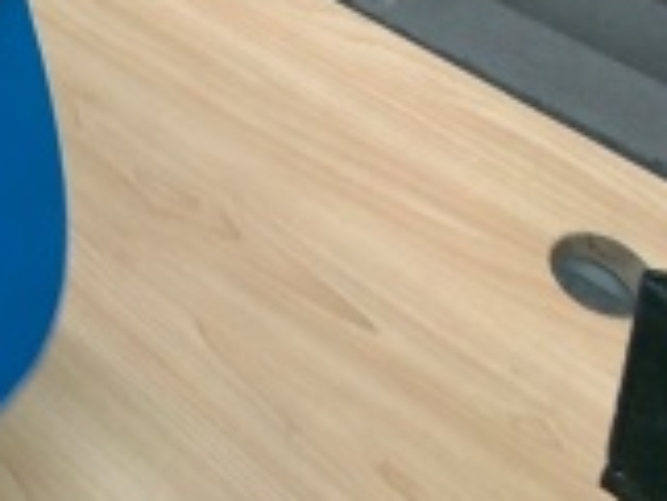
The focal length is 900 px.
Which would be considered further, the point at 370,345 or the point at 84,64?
the point at 84,64

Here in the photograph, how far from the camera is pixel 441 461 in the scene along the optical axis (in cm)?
35.9

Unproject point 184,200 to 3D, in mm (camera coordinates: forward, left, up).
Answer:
(412, 69, 23)

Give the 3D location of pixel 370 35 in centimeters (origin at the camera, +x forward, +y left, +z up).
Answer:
(52.8, -1.9, 12.3)

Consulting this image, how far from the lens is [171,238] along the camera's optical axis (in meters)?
0.40

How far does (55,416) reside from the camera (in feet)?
1.07

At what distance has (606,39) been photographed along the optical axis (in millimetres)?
1718

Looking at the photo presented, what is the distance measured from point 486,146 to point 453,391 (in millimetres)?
156

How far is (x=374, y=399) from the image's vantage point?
36.9cm

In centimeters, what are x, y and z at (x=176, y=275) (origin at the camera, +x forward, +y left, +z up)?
(38.2, 6.8, -1.1)

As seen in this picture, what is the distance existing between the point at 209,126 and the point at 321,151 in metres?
0.06

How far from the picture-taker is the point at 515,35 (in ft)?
5.47

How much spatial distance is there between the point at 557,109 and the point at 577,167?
3.626 ft

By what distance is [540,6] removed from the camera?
1.75m

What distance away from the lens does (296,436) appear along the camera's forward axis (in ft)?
1.14

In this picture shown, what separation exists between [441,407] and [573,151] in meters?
0.19

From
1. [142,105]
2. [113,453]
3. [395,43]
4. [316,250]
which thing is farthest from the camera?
[395,43]

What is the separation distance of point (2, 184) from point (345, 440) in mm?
195

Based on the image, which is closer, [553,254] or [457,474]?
[457,474]

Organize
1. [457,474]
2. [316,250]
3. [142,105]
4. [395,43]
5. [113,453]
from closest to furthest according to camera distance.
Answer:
[113,453], [457,474], [316,250], [142,105], [395,43]

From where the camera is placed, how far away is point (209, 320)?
37.2 centimetres

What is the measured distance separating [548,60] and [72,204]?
4.507 feet
